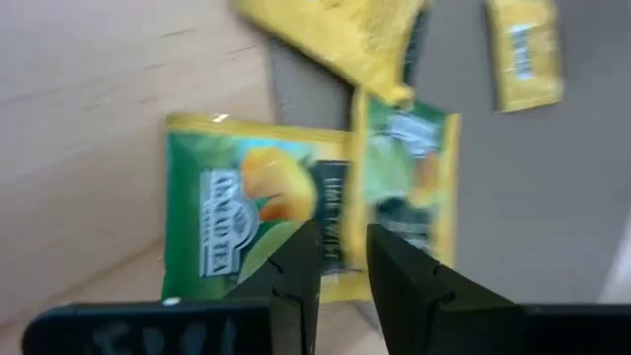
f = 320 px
- distance camera pixel (193, 54)
- Pixel (193, 54) sits about 3.8 inches away.
- the depth at pixel (345, 322)?
- 5.0 inches from the camera.
- Quick one: depth of pixel (340, 315)?
- Looks like 5.0 inches.
- Which has more distance from the camera: pixel (611, 238) or pixel (270, 65)?
- Pixel (611, 238) is the more distant one.
- What is the depth value of pixel (315, 322)?
- Depth: 3.5 inches.
- 2 inches — is pixel (53, 50) closer than that to the camera?
- no
